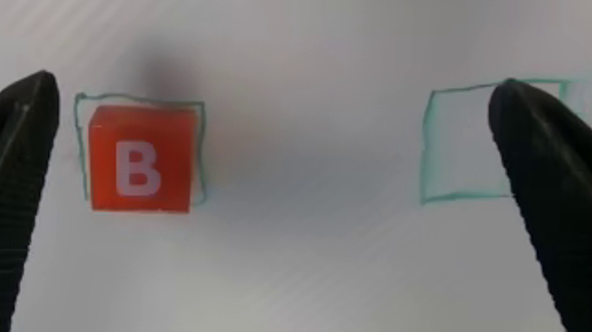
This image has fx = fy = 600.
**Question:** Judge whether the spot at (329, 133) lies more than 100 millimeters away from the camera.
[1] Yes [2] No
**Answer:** [1]

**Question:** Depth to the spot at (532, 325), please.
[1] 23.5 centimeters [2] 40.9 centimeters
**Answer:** [1]

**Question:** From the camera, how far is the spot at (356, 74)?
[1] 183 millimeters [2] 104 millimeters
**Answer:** [1]

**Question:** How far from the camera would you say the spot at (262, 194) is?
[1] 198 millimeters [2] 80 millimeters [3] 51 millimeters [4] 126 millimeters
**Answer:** [1]

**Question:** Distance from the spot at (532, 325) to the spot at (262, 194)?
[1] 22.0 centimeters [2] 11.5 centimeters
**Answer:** [2]

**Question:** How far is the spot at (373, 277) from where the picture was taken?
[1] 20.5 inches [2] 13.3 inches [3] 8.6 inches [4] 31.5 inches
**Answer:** [3]

